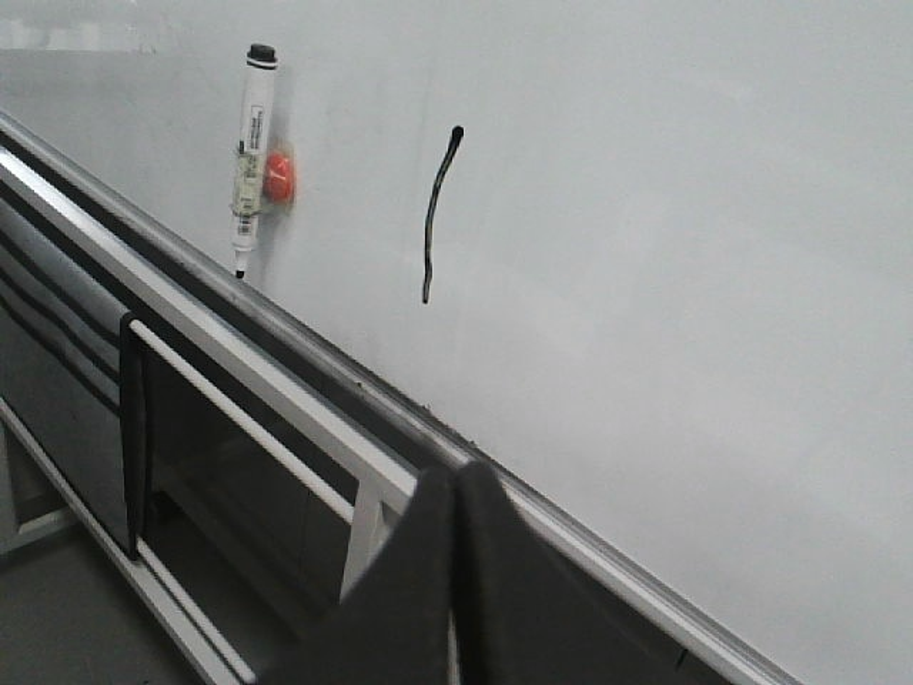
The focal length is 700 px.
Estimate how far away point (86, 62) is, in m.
0.53
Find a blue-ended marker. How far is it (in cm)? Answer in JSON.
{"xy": [261, 56], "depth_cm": 35.4}
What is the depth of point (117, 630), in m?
1.14
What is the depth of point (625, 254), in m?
0.27
